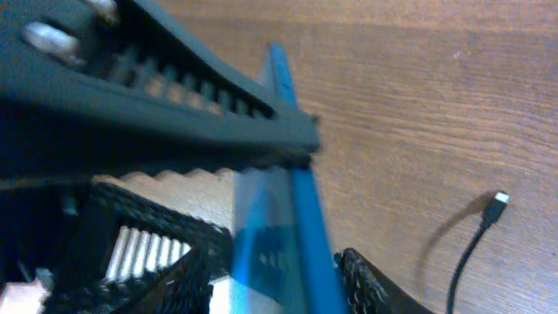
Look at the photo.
- Now determine: the surface at (233, 264) or the surface at (450, 296), which is farther from the camera?
(A) the surface at (450, 296)
(B) the surface at (233, 264)
- A
- how far behind the surface at (123, 40), depth-wise, is the surface at (322, 78)?
(A) 30.5 cm
(B) 21.3 cm
- B
- camera to the surface at (465, 139) distance pls
(A) 56.7 cm
(B) 23.7 cm
(C) 36.7 cm
(D) 15.3 cm
- B
- How far does the camera sit from the surface at (366, 75)?
(A) 27.3 cm
(B) 52.0 cm
(C) 99.2 cm
- A
- Report the depth value at the surface at (533, 103).
(A) 34.3 cm
(B) 21.9 cm
- B
